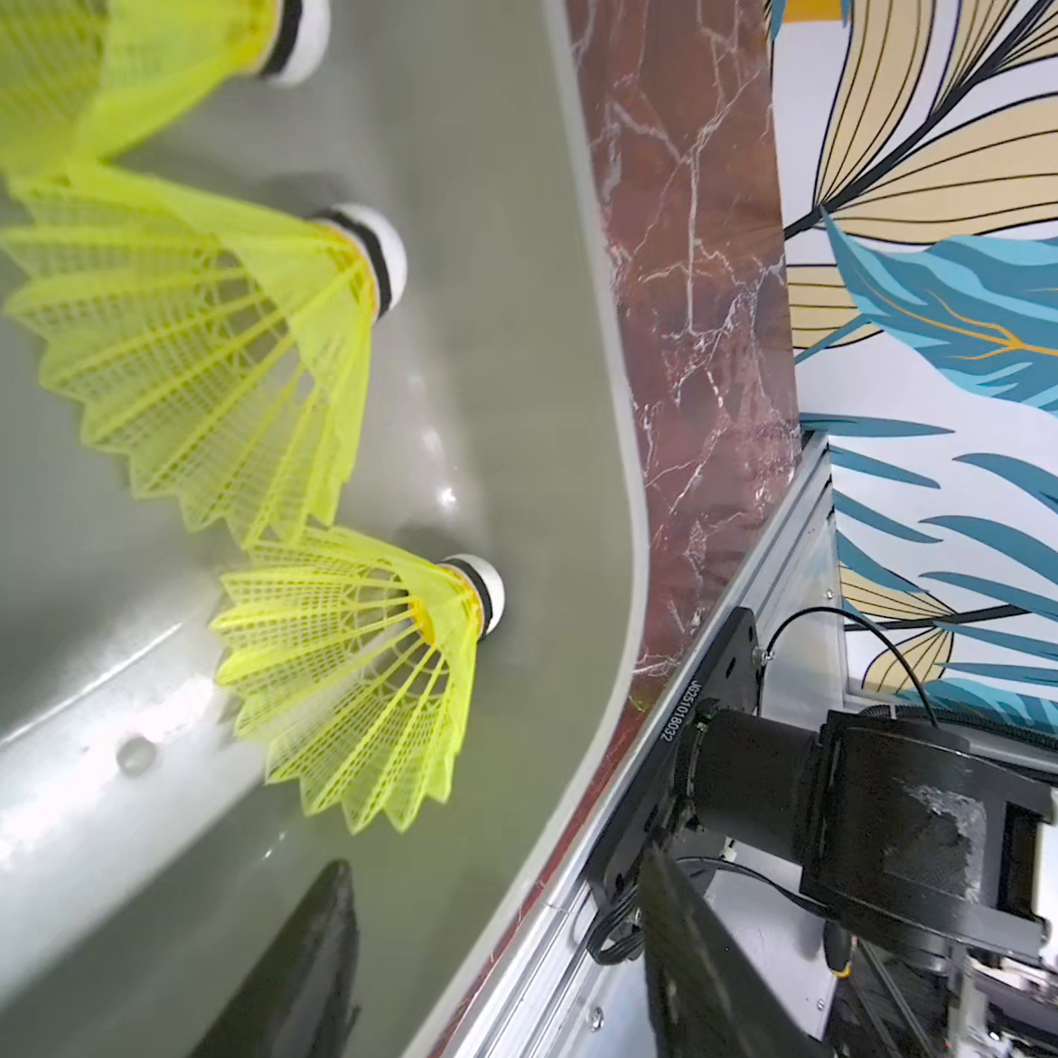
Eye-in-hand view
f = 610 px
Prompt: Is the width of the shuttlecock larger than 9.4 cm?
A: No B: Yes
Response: A

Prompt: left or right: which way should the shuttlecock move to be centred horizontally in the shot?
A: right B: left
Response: A

